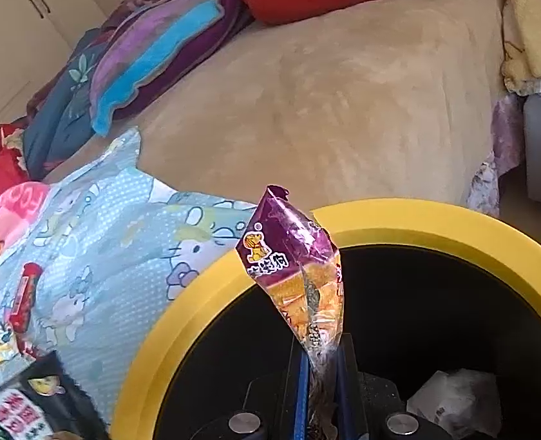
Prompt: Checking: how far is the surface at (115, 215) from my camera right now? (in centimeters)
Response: Roughly 43.4 centimeters

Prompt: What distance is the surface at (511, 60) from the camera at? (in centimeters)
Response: Roughly 52.2 centimeters

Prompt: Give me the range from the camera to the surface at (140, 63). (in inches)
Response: Roughly 28.9 inches

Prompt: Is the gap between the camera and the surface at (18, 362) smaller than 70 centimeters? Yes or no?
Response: Yes

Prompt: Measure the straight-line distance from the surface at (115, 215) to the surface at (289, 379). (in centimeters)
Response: Roughly 39.0 centimeters

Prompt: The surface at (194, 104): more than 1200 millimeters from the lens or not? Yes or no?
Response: No

